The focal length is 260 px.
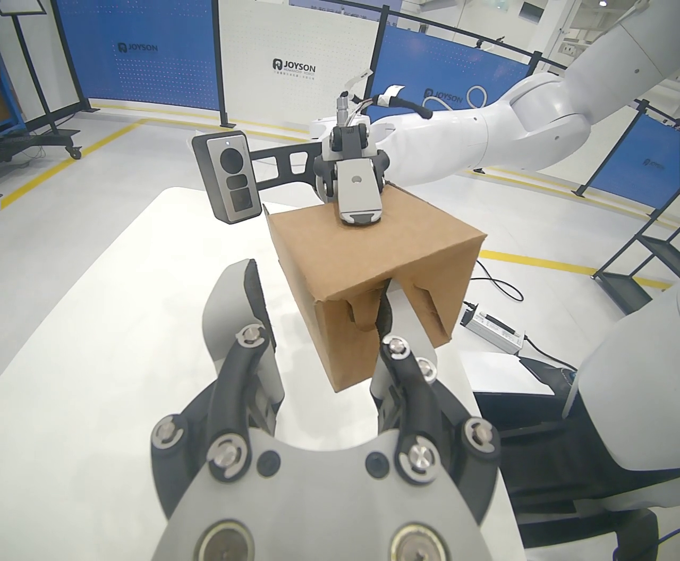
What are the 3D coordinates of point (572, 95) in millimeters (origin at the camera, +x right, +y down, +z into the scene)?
(312, -239, 286)

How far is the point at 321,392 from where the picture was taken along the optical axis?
0.320 m

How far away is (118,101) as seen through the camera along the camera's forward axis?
249.9 centimetres

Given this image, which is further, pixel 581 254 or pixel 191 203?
pixel 581 254

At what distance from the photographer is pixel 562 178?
297.2cm

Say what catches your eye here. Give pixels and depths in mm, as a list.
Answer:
- grey power brick (490, 329): 1164 mm
- carton (372, 251): 108 mm

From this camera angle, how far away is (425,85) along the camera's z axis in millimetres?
2308

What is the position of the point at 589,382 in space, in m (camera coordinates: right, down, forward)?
(0.394, 0.145, 0.348)

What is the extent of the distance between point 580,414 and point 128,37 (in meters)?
3.842

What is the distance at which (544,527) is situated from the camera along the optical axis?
1.750ft

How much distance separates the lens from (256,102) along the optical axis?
8.159ft

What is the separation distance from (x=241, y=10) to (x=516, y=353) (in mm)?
3176

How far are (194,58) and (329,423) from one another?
3.225 metres

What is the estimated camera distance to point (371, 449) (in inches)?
2.45

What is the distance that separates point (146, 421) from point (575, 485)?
0.833 m

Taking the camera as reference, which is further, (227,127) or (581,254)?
(227,127)

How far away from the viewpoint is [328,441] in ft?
0.927

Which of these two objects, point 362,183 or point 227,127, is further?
point 227,127
